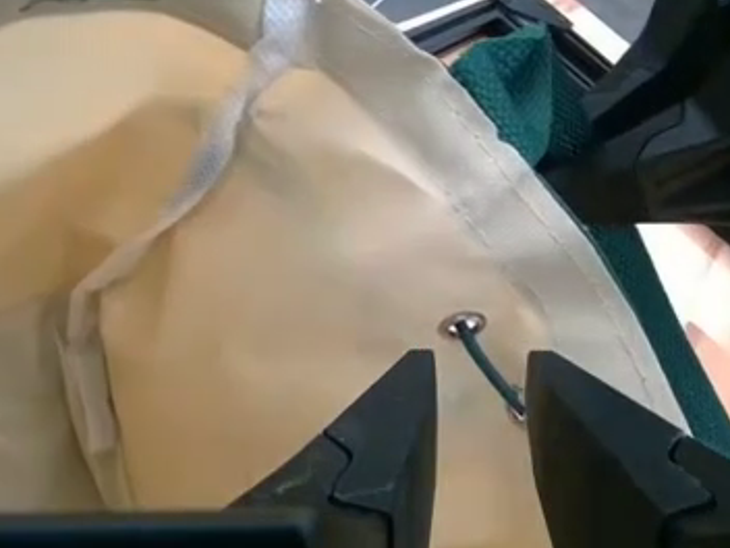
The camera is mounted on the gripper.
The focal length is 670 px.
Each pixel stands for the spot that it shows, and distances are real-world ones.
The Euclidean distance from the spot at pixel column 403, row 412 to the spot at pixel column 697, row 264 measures 450 millimeters.
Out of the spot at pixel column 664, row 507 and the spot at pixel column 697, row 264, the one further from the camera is the spot at pixel column 697, row 264.
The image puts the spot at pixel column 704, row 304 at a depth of 439 millimeters.
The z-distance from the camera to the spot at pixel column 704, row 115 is 165 millimeters.
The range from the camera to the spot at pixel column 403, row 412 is 82 millimeters.
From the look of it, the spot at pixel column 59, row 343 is 225 millimeters from the camera.
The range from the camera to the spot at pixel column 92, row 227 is 210 millimeters.
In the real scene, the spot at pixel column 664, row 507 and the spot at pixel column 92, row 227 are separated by 190 millimeters, point to point.
